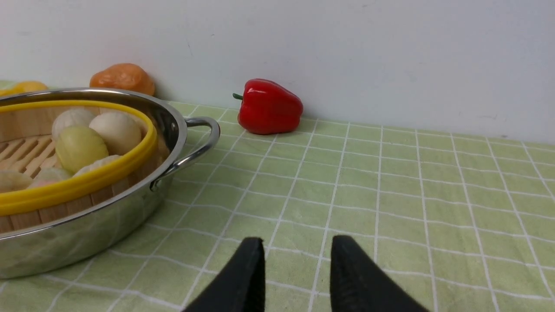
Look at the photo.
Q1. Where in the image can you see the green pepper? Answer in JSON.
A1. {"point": null}

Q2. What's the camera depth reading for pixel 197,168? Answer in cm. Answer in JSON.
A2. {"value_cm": 48.0}

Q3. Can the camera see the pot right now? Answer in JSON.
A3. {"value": true}

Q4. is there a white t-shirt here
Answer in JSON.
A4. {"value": false}

